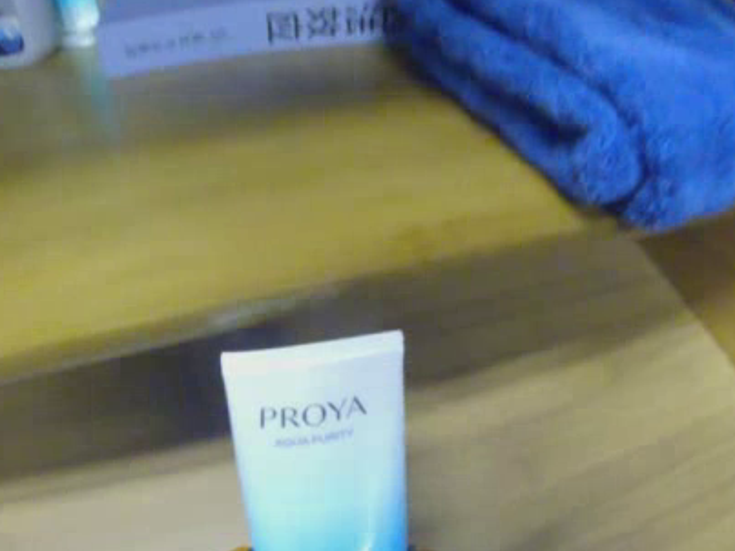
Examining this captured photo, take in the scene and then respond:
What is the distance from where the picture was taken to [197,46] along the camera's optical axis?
27.7 cm

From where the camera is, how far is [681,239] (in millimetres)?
324

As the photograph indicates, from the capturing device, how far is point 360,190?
200 millimetres

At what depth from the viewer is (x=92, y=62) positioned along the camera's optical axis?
0.973 feet

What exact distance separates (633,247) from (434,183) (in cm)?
21.9

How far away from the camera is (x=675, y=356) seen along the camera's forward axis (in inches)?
11.82

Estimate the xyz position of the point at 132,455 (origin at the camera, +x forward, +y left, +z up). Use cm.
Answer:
(24.7, 10.8, -9.3)

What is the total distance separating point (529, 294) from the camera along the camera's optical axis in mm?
329

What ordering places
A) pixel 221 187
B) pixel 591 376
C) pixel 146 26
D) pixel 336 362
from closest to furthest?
1. pixel 336 362
2. pixel 221 187
3. pixel 146 26
4. pixel 591 376

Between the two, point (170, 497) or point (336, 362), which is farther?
point (170, 497)

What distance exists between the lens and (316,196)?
0.650ft

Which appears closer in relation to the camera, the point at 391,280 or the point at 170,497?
the point at 391,280

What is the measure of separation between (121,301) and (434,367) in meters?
0.172

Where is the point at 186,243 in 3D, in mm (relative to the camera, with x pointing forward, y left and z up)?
(179, 56, 12)

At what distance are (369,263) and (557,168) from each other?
0.077 meters

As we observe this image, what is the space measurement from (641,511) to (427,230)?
0.591 feet

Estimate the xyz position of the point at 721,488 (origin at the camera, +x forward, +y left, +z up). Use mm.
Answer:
(240, -178, -114)

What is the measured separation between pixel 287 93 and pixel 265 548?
0.212m

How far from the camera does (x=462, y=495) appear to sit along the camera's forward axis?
240mm

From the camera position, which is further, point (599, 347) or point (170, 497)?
point (599, 347)

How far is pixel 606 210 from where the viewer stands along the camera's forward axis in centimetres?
19.5

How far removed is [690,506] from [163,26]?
0.369 meters

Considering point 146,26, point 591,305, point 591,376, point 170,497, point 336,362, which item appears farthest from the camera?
point 591,305
